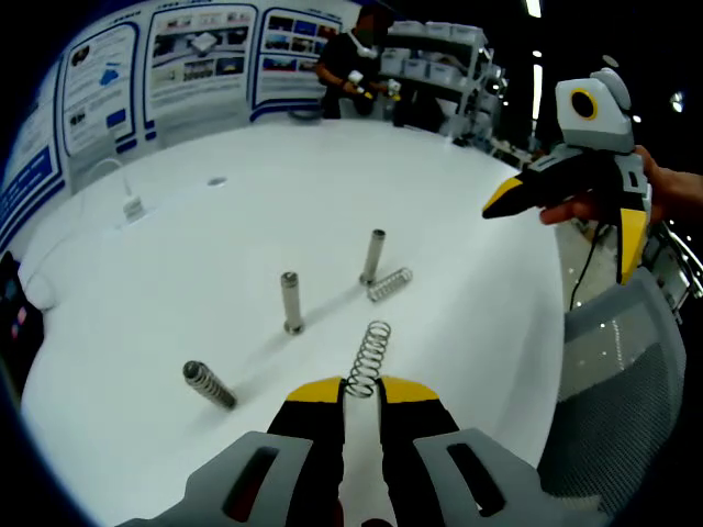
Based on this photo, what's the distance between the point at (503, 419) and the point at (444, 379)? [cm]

The distance separating the point at (503, 419) and the point at (444, 379) is roughly 7.0 cm.

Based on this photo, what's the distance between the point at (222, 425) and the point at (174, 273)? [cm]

The distance separating the point at (222, 425) and the point at (174, 273) is roughly 16.7 cm.

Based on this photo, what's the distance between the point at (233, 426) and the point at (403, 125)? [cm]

The distance separating the point at (233, 426) and the point at (403, 125) is roughly 165.5 cm.

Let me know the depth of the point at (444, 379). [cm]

Looking through the camera, the point at (444, 379) is about 16.3 cm away.

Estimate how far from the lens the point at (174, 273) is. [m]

The distance between the lens and the point at (174, 273) is 0.195 m.

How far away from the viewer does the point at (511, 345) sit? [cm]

The point at (511, 345) has a depth from the camera of 19.2 cm.

